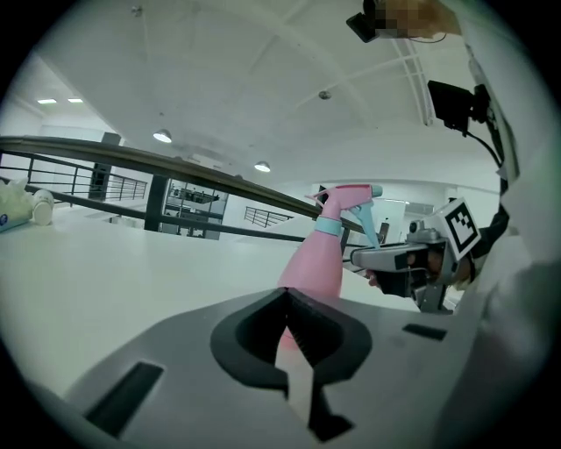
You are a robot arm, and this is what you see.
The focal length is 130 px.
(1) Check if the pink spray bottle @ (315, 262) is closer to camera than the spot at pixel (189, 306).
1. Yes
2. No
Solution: 1
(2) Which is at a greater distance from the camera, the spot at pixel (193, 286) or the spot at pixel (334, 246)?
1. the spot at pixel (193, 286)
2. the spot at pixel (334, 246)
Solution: 1
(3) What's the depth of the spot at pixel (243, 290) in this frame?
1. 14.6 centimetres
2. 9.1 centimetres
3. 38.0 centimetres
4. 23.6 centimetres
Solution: 4
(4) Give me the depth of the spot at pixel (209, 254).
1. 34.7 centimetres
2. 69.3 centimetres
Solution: 1
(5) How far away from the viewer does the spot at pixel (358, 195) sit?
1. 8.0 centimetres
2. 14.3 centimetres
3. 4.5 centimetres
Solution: 2
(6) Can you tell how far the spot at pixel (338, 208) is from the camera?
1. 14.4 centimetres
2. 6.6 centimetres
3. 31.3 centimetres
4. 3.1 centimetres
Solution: 1
